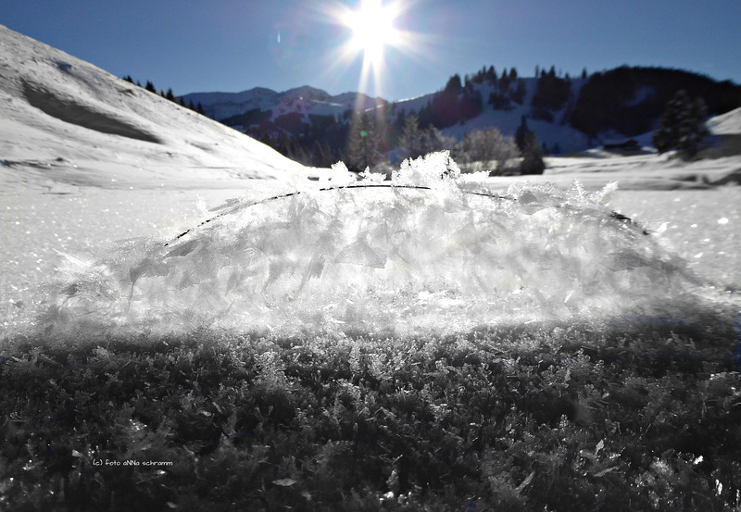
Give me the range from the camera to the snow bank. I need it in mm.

242

